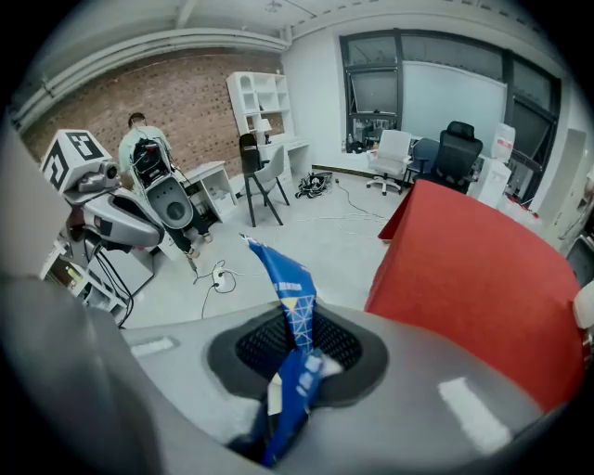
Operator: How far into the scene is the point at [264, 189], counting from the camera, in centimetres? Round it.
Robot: It's roughly 130cm from the lens.
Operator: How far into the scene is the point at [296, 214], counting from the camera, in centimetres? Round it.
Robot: It's roughly 168cm from the lens.
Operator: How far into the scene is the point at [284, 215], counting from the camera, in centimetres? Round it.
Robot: It's roughly 170cm from the lens.
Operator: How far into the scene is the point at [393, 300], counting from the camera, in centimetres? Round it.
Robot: It's roughly 14cm from the lens.
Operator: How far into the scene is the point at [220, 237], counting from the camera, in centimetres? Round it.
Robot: It's roughly 156cm from the lens.
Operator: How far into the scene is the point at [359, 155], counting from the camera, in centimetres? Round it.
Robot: It's roughly 216cm from the lens.
